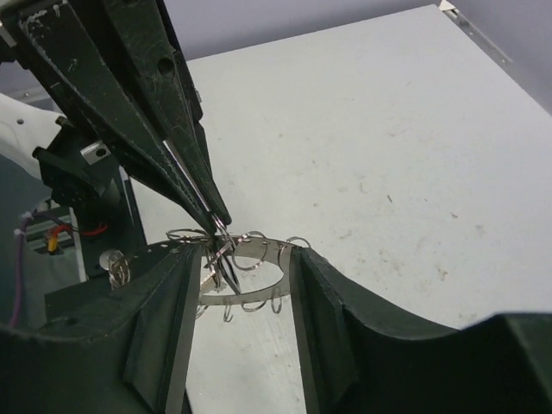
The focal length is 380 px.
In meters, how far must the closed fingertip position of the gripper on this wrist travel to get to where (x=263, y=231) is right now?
0.367

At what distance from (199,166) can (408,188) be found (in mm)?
455

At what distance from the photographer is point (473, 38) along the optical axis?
791 millimetres

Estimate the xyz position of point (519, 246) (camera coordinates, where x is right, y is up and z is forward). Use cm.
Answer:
(33.6, -5.4, 53.5)

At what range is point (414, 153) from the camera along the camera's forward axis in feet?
1.990

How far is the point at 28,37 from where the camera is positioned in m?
0.143

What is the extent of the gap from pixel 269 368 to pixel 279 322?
2.14 inches

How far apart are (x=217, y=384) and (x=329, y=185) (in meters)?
0.311

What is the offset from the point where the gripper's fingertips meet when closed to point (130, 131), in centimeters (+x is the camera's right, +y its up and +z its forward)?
(-5.4, 5.3, 2.0)

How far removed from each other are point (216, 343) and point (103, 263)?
0.177 m

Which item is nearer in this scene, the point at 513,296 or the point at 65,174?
the point at 65,174

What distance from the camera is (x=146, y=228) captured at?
50.3 cm

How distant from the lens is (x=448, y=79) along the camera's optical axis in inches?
27.72

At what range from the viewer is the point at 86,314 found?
77 mm

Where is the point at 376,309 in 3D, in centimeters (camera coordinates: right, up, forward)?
(2.2, -2.3, 8.5)

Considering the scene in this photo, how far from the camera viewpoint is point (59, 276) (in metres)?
0.457

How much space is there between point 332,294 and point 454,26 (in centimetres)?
87.7

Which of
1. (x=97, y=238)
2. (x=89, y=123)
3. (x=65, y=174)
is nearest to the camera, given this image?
(x=89, y=123)

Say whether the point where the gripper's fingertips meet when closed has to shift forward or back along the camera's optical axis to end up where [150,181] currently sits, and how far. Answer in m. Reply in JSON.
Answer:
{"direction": "forward", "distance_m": 0.061}

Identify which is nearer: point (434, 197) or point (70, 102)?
point (70, 102)

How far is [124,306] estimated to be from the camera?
0.082m

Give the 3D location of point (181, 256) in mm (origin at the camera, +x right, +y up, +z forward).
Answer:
(-32, -17, 125)

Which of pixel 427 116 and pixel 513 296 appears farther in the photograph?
pixel 427 116

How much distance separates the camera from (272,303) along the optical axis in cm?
46.2

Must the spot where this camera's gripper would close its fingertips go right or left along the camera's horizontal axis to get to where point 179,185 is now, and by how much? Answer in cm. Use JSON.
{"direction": "left", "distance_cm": 3.4}

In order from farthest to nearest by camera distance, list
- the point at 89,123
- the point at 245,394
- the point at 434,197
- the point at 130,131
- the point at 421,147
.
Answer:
the point at 421,147
the point at 434,197
the point at 245,394
the point at 89,123
the point at 130,131

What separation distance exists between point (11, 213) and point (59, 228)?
3.52 inches
